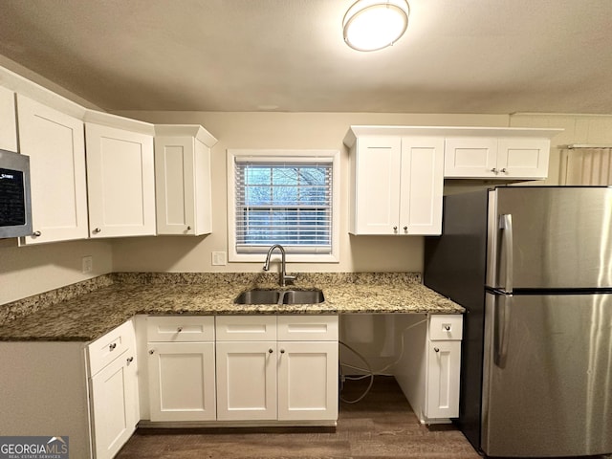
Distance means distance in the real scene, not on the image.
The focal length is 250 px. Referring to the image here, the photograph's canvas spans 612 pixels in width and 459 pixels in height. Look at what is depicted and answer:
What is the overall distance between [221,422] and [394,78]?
267 cm

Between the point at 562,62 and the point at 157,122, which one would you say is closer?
the point at 562,62

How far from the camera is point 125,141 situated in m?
1.74

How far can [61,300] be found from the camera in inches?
67.7

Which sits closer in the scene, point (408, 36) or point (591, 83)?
point (408, 36)

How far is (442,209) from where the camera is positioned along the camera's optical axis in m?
1.96

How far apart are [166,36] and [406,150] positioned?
66.7 inches

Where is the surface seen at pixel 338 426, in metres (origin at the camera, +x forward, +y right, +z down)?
(1.80, 0.23, 1.43)

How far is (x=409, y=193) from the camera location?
1.96 m

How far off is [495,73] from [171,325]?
2715 mm

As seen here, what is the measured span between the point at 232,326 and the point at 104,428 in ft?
2.66

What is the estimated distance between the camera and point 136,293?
1979mm

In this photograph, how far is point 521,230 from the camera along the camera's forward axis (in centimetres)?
142

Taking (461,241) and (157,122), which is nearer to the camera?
(461,241)

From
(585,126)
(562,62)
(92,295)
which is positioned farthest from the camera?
(585,126)

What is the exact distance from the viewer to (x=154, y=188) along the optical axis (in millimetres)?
1902

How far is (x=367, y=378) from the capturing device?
2346 millimetres

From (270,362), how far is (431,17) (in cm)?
214

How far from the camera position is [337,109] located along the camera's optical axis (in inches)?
85.5

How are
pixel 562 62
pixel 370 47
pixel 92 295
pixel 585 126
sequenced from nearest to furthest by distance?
1. pixel 370 47
2. pixel 562 62
3. pixel 92 295
4. pixel 585 126

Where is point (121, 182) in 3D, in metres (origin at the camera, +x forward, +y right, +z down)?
(1.74, -1.29, -0.33)

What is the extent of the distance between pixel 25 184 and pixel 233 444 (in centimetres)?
190

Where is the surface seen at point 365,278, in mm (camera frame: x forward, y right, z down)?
(2277, 550, 453)
